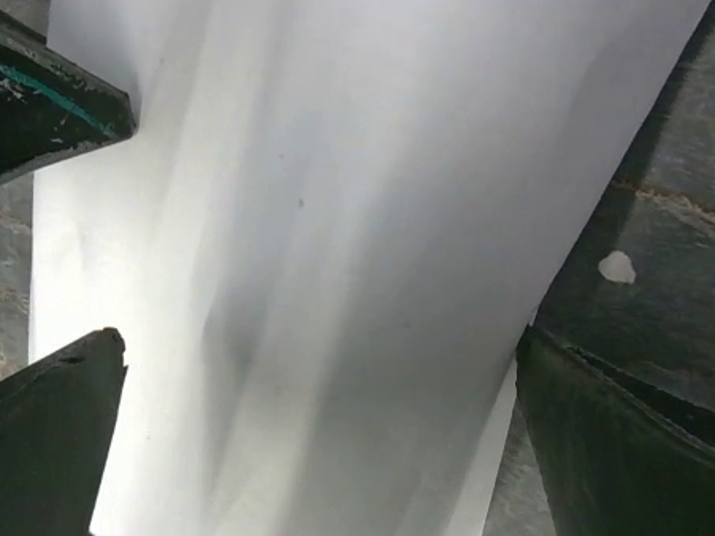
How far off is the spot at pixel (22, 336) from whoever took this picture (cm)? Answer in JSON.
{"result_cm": 26.0}
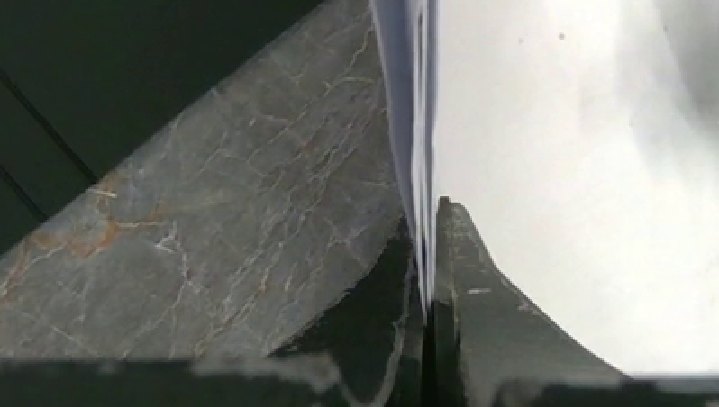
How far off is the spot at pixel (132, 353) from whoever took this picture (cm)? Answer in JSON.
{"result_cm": 26.9}
